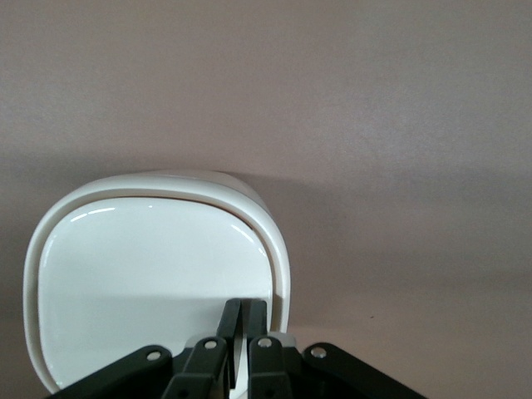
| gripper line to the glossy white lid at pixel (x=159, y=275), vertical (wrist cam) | Up: 1.8 cm. |
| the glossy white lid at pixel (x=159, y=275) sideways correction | Left: 4.2 cm. |
